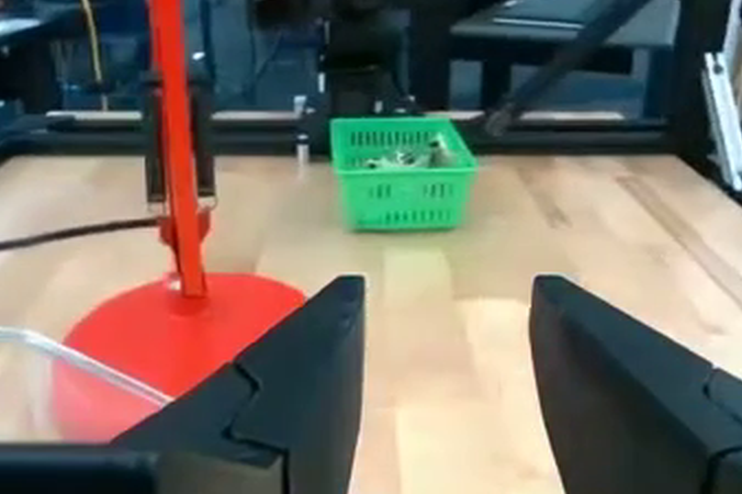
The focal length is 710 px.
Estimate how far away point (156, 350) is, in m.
0.38
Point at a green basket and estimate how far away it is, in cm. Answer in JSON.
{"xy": [409, 198], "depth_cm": 57.8}
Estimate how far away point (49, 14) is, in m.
2.36
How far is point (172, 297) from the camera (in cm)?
40.1
